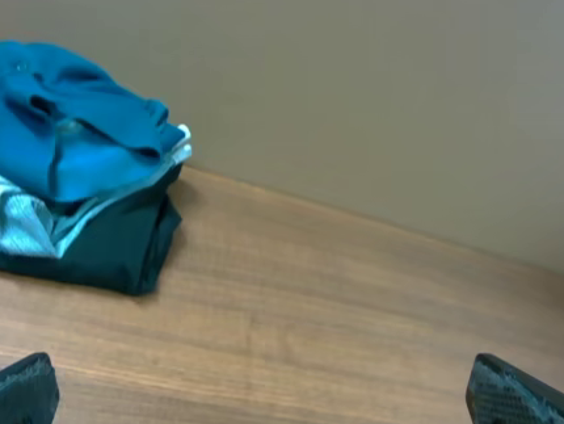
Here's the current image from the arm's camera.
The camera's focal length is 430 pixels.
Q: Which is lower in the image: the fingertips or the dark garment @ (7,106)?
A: the fingertips
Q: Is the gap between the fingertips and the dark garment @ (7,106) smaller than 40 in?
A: yes
